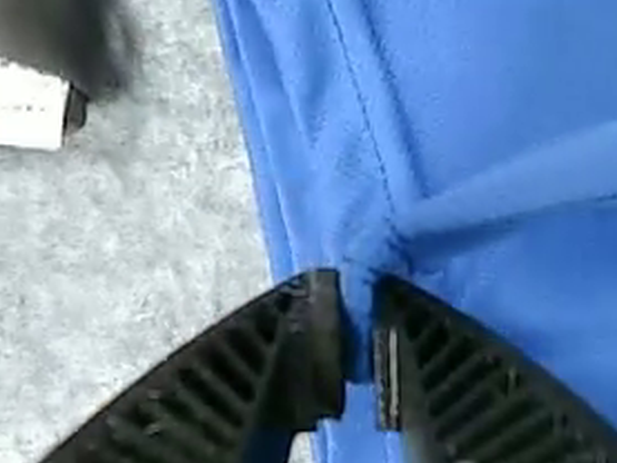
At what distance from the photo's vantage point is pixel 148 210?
198 millimetres

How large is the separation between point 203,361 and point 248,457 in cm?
1.5

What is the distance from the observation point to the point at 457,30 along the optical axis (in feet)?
0.522

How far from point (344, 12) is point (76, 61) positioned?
0.050 meters

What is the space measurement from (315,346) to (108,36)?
0.093 metres

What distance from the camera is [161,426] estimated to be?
0.101 meters

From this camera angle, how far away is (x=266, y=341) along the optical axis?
0.395 feet

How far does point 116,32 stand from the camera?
0.625ft

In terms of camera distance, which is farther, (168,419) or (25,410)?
(25,410)

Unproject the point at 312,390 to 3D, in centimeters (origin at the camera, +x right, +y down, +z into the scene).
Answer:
(0.1, 1.9, 12.3)

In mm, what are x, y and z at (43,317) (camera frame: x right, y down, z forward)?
(-52, 16, 206)

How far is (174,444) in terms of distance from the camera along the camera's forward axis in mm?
99

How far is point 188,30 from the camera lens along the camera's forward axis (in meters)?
0.189

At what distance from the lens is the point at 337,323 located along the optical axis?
0.125 metres

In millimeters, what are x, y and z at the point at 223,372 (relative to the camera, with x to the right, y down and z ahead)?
(-9, 15, 113)

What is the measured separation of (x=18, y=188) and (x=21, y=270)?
16mm

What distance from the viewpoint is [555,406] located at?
10.1 cm

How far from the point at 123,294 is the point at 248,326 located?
88mm

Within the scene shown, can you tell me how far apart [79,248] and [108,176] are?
0.051ft
